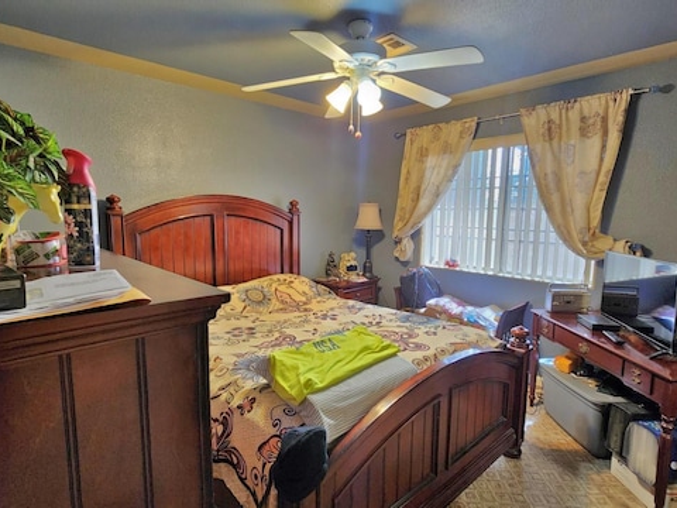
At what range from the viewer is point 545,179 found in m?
2.92

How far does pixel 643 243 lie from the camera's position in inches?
101

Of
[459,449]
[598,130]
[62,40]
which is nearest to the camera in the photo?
[459,449]

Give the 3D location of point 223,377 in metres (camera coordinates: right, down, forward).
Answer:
(-0.50, 0.53, 1.64)

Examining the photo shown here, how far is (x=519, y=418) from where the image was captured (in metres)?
2.21

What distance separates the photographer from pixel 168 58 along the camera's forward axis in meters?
2.48

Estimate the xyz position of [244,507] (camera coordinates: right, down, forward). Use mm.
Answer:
(-313, 840, 1265)

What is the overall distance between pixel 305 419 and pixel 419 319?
57.9 inches

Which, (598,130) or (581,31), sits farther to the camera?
(598,130)

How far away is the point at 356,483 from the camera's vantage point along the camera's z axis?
1339 mm

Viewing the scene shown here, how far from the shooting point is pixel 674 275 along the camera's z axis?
199 cm

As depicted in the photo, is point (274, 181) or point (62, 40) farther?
point (274, 181)

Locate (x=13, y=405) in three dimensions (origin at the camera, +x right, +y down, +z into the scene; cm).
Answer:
(-41, 19, 47)

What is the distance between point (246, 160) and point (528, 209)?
2416 millimetres

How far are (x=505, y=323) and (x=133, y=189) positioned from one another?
286 cm

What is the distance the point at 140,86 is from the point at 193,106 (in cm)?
40

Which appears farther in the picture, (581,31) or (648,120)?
(648,120)

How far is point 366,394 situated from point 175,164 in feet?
7.74

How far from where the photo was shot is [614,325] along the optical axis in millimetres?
2437

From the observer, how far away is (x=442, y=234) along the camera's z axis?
3.82 m

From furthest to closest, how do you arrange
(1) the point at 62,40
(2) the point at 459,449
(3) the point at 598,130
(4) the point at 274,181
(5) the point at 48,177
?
(4) the point at 274,181
(3) the point at 598,130
(1) the point at 62,40
(2) the point at 459,449
(5) the point at 48,177

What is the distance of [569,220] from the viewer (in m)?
2.81

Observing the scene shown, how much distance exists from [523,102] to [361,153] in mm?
1682
